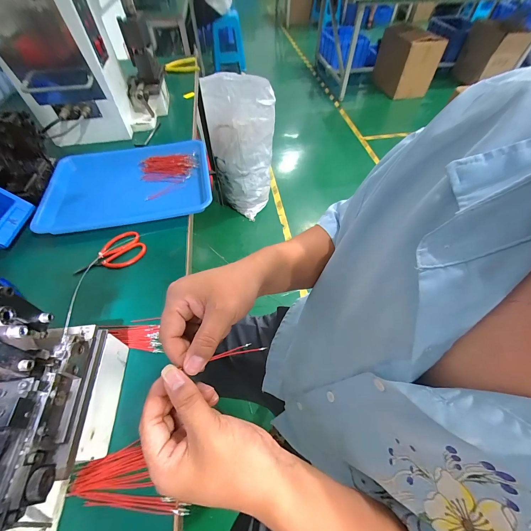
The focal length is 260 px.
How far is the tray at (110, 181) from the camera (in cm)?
55.2
